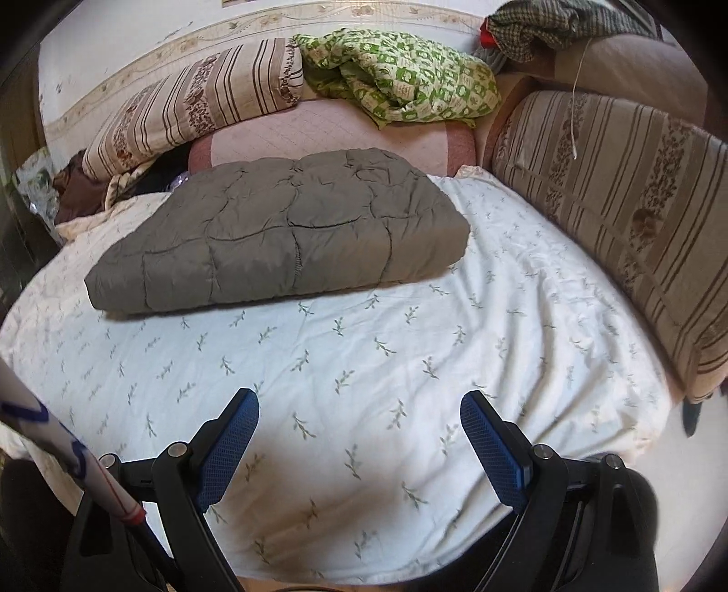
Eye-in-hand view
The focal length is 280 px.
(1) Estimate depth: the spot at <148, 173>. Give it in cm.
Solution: 60.8
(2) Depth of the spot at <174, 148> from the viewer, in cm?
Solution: 60.4
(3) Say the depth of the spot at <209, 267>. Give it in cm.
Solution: 27.2
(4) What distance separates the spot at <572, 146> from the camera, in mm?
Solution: 365
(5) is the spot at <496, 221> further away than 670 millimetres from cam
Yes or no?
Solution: no
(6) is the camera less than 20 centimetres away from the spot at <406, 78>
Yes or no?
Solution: no
